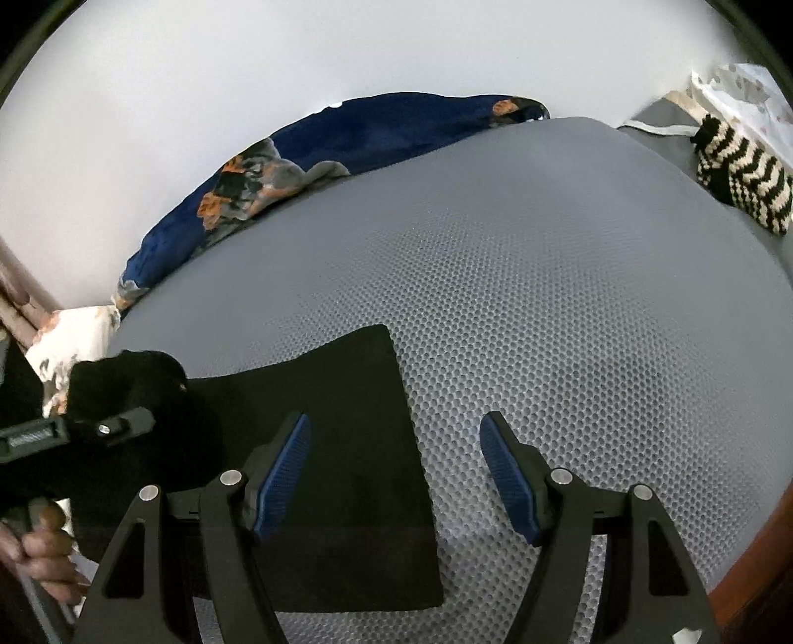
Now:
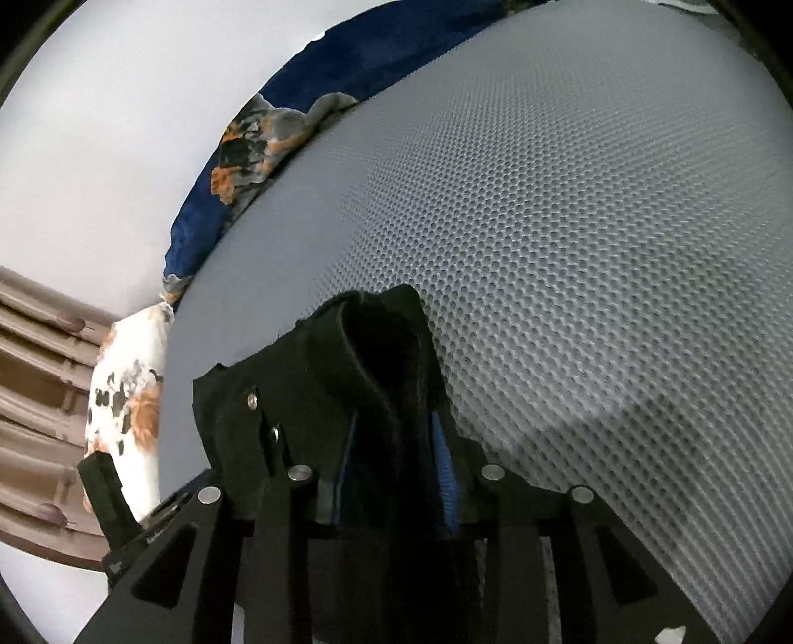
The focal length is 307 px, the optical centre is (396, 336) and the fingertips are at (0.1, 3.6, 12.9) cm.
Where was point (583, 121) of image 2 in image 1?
[533, 235]
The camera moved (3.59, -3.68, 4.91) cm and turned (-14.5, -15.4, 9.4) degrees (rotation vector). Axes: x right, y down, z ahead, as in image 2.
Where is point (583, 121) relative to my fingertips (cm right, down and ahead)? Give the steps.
In image 1: (533, 235)
Lens distortion: too large to triangulate
Depth by eye ≈ 13.1 cm
Right of the camera ≈ 11.9 cm
Down from the camera ≈ -13.8 cm
From the fingertips = (right, down, depth) - fingertips = (11.9, -13.8, 13.1) - (0.1, 3.6, 12.9) = (11.8, -17.4, 0.2) cm
Between the fingers? no
